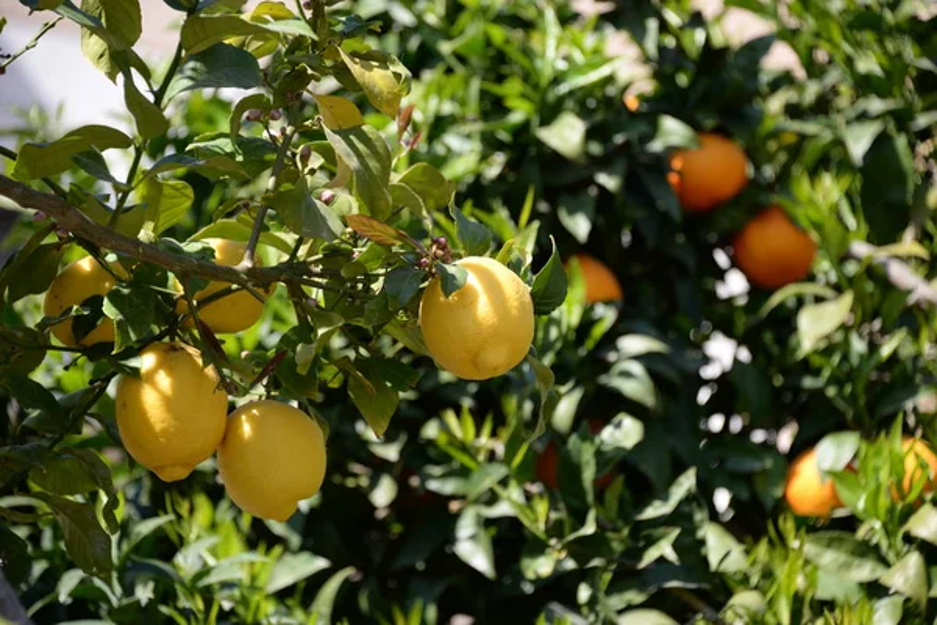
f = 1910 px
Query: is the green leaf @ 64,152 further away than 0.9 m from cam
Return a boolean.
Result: true
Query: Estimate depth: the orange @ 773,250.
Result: ~1.81 m
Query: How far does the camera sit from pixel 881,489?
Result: ~1.49 m
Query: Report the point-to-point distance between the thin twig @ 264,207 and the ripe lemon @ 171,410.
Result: ~0.13 m
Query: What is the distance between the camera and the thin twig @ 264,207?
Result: ~1.13 m
